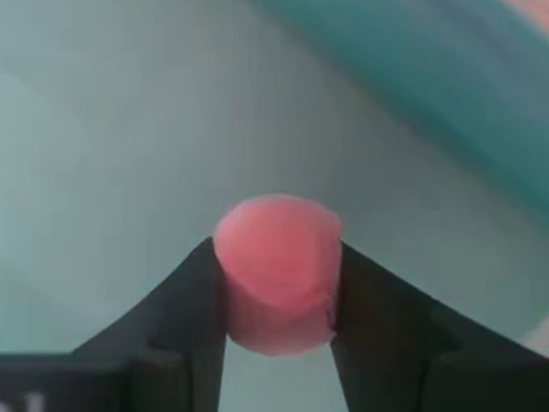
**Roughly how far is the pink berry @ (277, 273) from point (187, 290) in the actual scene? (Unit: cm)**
1.9 cm.

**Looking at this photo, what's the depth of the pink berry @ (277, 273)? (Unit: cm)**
8.9 cm.

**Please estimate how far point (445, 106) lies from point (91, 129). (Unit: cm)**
8.6 cm.

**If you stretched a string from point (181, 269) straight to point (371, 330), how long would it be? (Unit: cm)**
3.6 cm.

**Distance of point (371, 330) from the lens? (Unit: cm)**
7.7 cm.

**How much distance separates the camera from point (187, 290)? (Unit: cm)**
7.7 cm.

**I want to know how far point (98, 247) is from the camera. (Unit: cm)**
12.4 cm.

